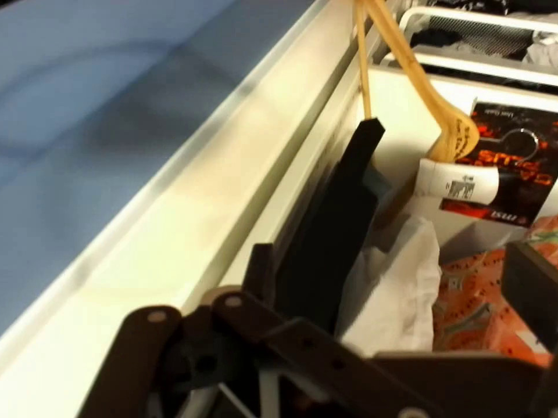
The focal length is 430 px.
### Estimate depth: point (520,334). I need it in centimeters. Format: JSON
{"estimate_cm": 43.8}

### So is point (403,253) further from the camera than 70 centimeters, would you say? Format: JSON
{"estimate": false}

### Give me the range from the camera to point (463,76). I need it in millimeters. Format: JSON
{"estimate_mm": 577}

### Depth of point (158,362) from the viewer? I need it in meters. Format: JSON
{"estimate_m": 0.095}

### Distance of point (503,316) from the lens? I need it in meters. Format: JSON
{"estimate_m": 0.478}

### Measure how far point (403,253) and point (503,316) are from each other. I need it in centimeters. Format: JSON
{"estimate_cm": 13.4}

